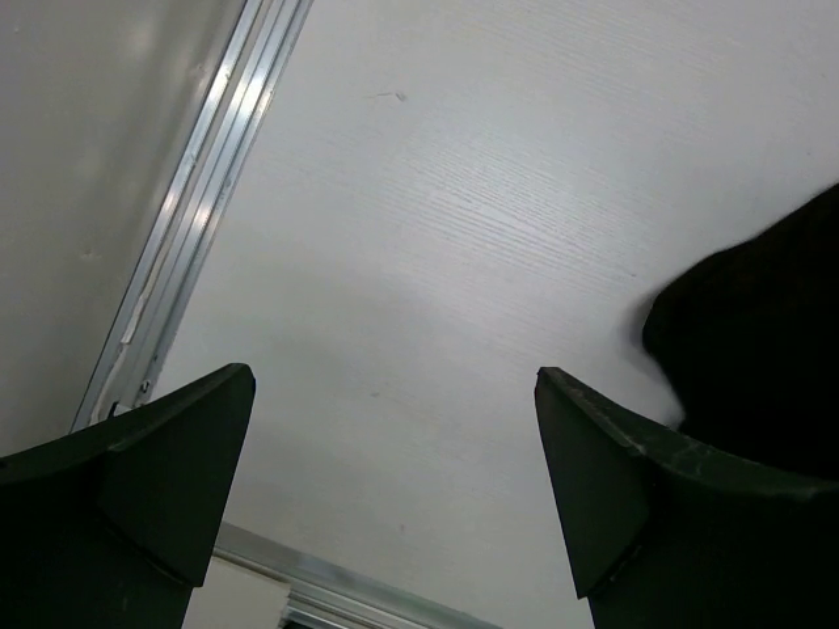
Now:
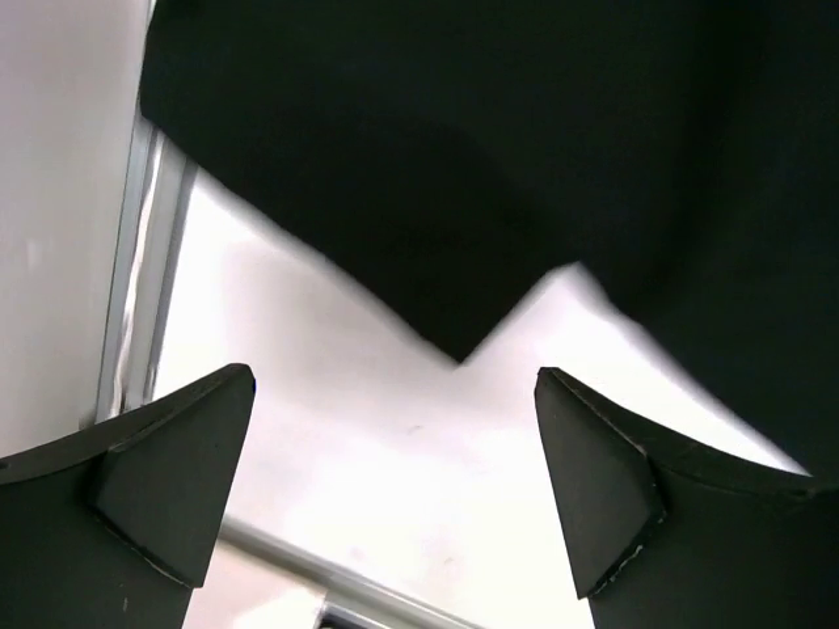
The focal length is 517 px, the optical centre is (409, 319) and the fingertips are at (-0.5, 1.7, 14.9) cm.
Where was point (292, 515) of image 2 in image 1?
[263, 502]
